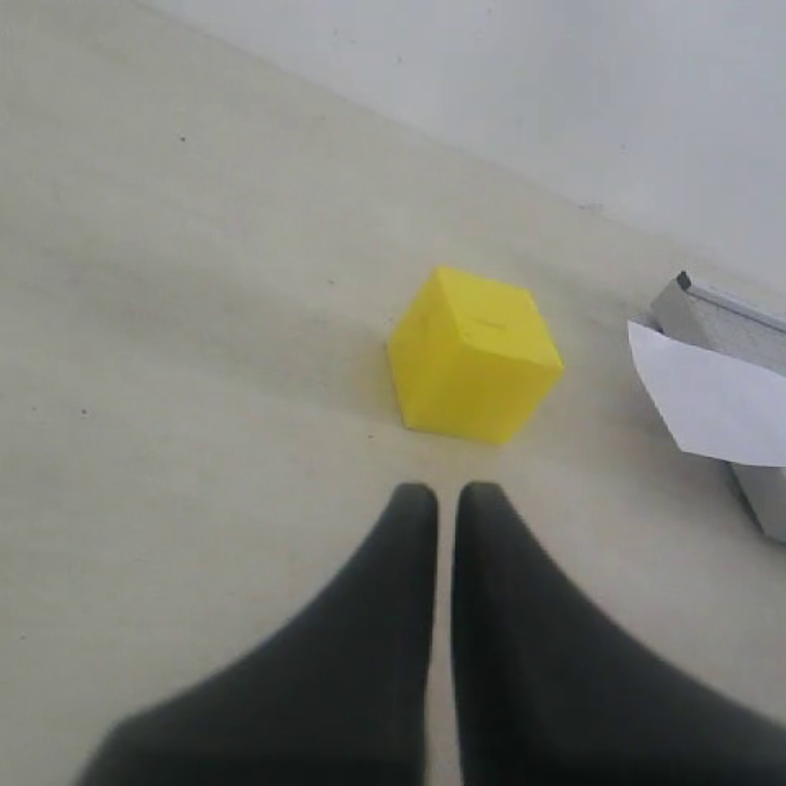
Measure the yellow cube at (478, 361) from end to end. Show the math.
Physical span ≈ 8.9 cm
Endpoints: (392, 337), (552, 382)
Span in pixels = √((552 − 392)² + (382 − 337)²) = 166 px
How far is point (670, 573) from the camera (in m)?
0.417
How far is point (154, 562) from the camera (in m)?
0.282
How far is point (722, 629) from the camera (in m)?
0.406
